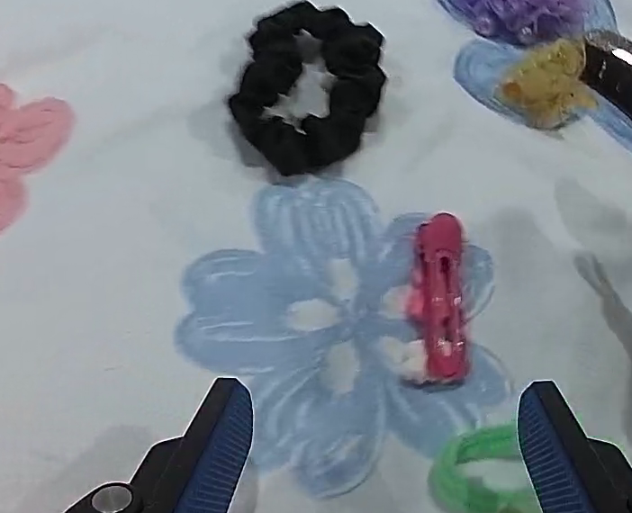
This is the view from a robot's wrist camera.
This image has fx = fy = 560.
Give the depth of the point at (291,87) relative to the camera. 8.1 in.
How far is the point at (593,340) from where the picture was taken? 7.4 in.
camera-to-point at (467,247) minus camera-to-point at (173,423)? 1.7 in.
what is distance of the point at (352,157) to the camera 8.4 in.
The point at (593,340) is how far from the point at (171,164)? 6.7 in.
Checking: how far is the point at (467,247) from the point at (291,87)? 3.5 in.
What's the distance from my viewpoint to the point at (250,296)? 7.1 in.
